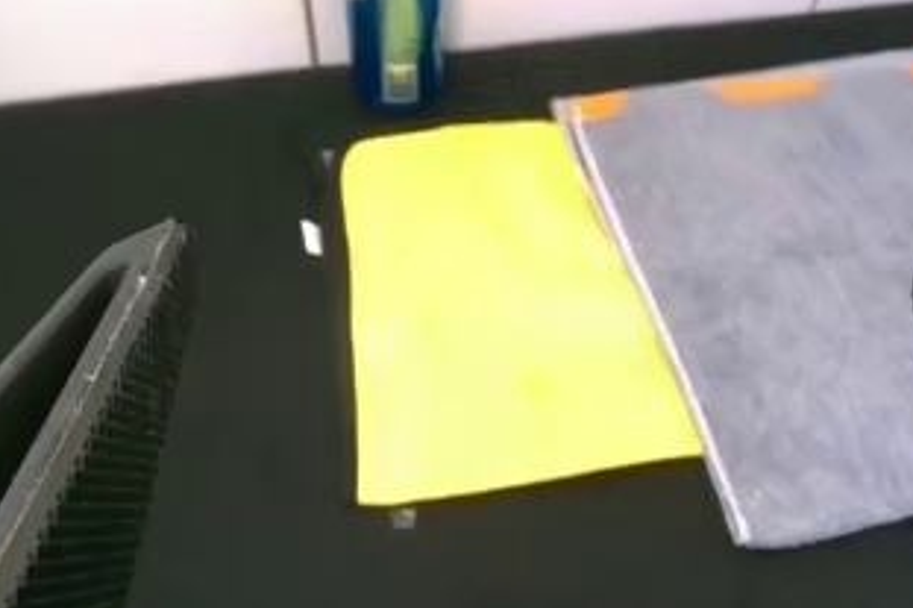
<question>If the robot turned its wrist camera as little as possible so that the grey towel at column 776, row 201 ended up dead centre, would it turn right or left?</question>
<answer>Right</answer>
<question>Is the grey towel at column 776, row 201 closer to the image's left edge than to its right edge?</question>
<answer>No</answer>
